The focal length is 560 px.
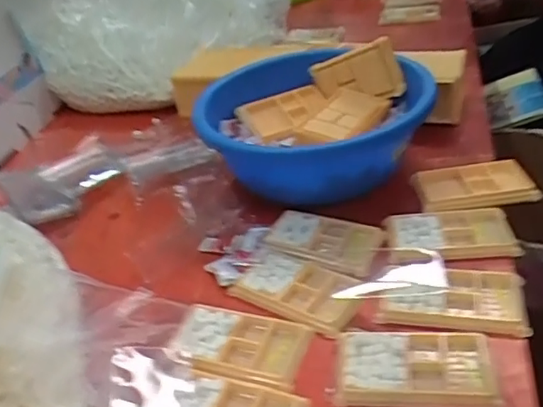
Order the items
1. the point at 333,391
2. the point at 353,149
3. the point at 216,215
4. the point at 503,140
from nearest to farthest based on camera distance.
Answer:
the point at 333,391 → the point at 353,149 → the point at 216,215 → the point at 503,140

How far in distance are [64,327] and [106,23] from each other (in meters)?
0.746

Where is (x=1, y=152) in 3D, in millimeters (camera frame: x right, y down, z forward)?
(-483, -91, 996)

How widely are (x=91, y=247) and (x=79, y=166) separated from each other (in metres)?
0.196

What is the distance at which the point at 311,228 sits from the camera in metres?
0.690

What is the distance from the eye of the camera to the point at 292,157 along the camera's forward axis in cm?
65.2

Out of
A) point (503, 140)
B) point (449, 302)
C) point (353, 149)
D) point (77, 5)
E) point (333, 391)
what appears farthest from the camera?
point (77, 5)

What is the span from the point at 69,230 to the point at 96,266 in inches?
4.38

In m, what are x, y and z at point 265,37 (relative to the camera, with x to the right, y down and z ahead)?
(-0.015, -0.379, 1.285)

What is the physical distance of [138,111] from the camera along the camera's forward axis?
1061 mm

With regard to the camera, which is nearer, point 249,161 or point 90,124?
point 249,161

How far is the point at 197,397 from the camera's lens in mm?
508

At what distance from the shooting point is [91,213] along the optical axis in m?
0.805

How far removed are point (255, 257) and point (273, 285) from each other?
56mm

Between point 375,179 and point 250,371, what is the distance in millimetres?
318

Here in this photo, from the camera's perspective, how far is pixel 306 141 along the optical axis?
790 mm

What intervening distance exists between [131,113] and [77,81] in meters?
0.131

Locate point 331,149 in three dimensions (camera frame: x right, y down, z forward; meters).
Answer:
(0.068, -0.062, 0.639)

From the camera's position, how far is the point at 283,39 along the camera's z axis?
129.4 cm

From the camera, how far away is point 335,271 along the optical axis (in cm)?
63.2

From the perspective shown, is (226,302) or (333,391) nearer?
(333,391)

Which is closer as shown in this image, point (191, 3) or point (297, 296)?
point (297, 296)

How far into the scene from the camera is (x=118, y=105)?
106.6cm
